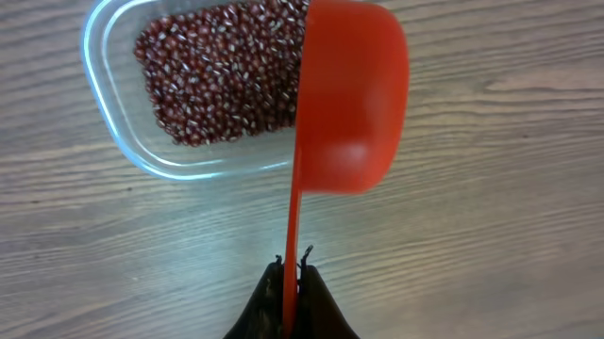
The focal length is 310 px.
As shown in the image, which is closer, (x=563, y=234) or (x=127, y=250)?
(x=127, y=250)

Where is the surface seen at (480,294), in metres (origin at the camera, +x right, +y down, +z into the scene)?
(0.235, 0.164, 0.393)

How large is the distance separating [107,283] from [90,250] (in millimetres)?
41

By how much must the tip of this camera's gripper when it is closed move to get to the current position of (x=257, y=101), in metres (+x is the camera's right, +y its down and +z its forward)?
(-0.031, -0.084, 0.128)

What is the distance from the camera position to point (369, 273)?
34.9 cm

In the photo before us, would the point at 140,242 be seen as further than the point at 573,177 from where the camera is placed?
No

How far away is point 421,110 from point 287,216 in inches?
6.35

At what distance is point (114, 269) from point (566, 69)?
47.5cm

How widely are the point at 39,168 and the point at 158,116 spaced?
4.85 inches

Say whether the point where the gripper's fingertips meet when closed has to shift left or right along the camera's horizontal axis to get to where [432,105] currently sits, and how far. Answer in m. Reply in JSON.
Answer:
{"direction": "right", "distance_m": 0.123}

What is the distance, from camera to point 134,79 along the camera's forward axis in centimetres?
23.0

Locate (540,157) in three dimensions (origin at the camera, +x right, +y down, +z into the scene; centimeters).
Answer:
(25.7, -1.1, 32.4)

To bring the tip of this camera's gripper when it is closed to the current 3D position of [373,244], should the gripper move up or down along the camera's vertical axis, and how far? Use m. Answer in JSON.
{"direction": "down", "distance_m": 0.048}

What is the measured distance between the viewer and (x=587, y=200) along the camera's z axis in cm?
35.8

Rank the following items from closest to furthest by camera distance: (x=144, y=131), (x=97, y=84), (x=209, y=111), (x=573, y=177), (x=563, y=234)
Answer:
(x=97, y=84) → (x=209, y=111) → (x=144, y=131) → (x=573, y=177) → (x=563, y=234)

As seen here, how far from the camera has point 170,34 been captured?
0.663ft

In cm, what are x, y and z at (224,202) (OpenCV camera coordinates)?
(-7.0, 3.3, 28.6)

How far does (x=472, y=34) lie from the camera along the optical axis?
262 millimetres

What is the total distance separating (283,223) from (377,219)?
0.10 meters

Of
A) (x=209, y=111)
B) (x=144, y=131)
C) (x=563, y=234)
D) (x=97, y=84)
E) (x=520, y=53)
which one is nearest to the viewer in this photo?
(x=97, y=84)

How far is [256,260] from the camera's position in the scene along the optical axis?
31.7cm

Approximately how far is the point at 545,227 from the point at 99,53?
47.0cm

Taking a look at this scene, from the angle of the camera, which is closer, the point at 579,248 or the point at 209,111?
the point at 209,111

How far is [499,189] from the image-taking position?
332 mm

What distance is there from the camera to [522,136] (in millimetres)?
310

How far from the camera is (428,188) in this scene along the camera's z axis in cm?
31.7

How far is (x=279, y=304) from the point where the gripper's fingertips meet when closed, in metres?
0.03
